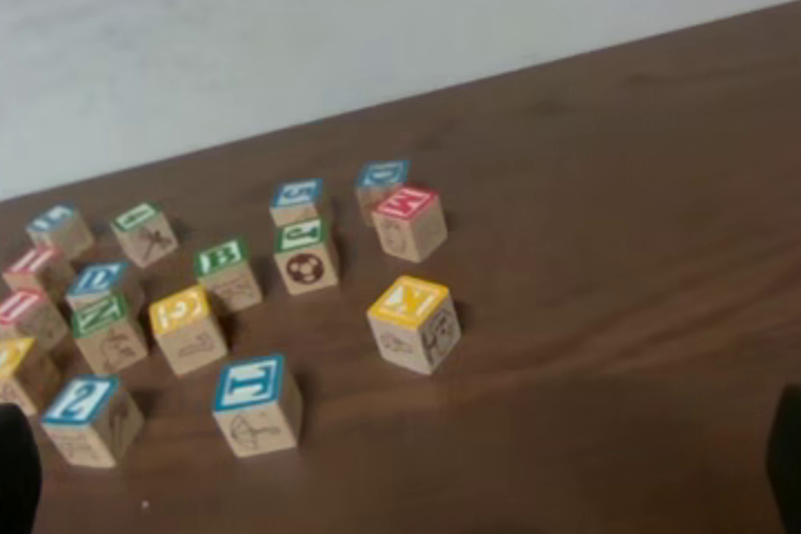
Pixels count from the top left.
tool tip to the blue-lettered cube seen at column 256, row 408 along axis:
6.7 inches
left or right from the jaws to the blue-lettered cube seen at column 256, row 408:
Left
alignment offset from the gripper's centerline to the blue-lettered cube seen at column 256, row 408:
Left 2.2 inches / down 5.4 inches
